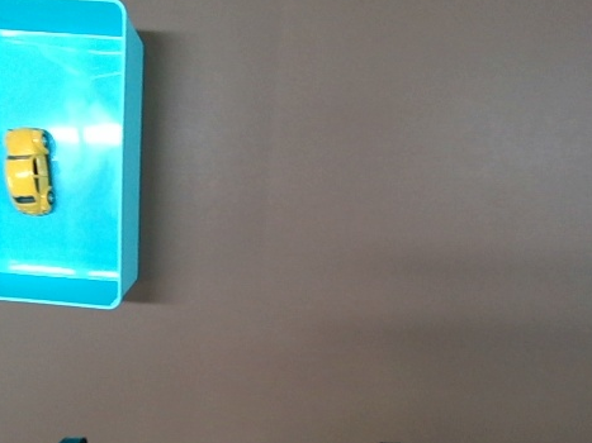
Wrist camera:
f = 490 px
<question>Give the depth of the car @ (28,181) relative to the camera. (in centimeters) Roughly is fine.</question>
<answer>about 59 centimeters</answer>
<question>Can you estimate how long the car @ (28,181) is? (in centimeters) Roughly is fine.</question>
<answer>about 10 centimeters</answer>
